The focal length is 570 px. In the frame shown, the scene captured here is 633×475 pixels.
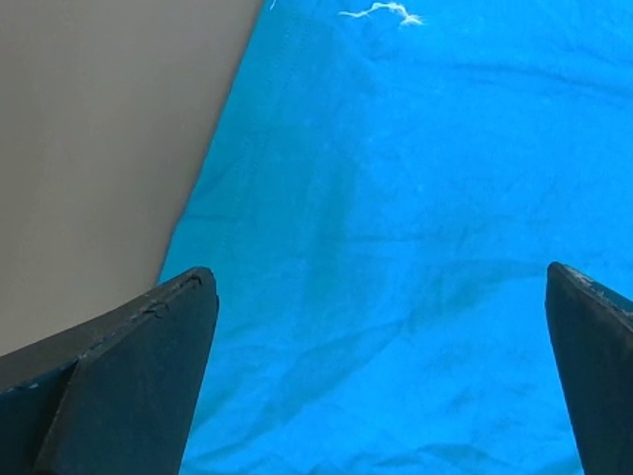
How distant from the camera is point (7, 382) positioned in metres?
0.079

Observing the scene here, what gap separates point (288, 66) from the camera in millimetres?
240

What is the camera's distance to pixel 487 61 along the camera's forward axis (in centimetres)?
24.8

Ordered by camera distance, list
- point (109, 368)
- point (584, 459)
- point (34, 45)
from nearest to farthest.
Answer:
point (109, 368) < point (584, 459) < point (34, 45)

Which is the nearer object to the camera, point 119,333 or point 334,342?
point 119,333

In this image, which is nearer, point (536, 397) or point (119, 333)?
point (119, 333)

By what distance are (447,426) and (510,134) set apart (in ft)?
0.433

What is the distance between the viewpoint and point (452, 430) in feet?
0.801

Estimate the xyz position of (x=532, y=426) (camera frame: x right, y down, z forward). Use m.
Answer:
(0.096, 0.084, 0.247)

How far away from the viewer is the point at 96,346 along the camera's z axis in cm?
9.6

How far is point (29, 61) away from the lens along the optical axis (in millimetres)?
232

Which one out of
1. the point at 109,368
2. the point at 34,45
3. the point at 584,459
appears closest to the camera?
the point at 109,368

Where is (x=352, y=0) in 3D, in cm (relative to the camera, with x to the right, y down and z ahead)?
(1.6, -10.4, 24.3)

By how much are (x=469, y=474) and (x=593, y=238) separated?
0.119 metres

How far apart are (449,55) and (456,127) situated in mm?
32

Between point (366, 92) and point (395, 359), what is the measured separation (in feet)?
0.379

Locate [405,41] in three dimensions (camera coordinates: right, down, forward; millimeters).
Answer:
(40, -87, 245)

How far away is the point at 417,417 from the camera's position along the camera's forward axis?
243 mm

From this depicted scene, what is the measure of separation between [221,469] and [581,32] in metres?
0.250

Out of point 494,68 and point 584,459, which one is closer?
point 584,459

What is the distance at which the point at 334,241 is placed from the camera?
0.242 meters

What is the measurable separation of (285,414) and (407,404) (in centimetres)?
5.1

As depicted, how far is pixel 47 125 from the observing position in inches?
9.16
